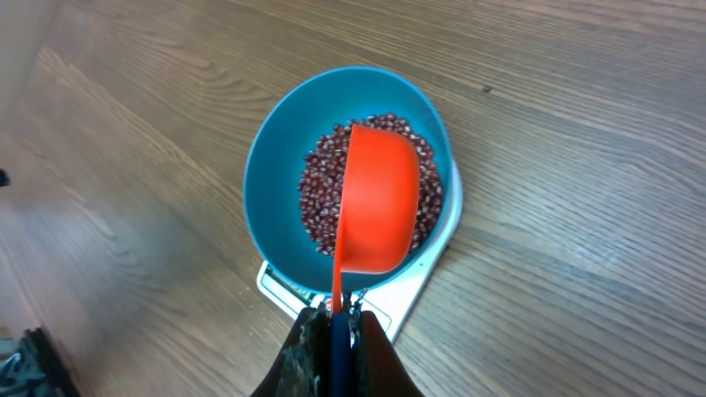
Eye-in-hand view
which one closer to camera, the surface at (558, 231) or the surface at (178, 204)?
1) the surface at (178, 204)
2) the surface at (558, 231)
2
the depth at the surface at (55, 89)?
1) 658 millimeters
2) 304 millimeters
1
From the camera, how far is the surface at (614, 366)?
1) 78 millimeters
2) 253 millimeters
3) 457 millimeters
4) 140 millimeters
2
Is the surface at (594, 282) nearer than 100 millimeters to the camera or not?
1) Yes
2) No
2
If I'm looking through this camera, how far away is the surface at (167, 367)?
1) 433 millimeters
2) 244 millimeters
1
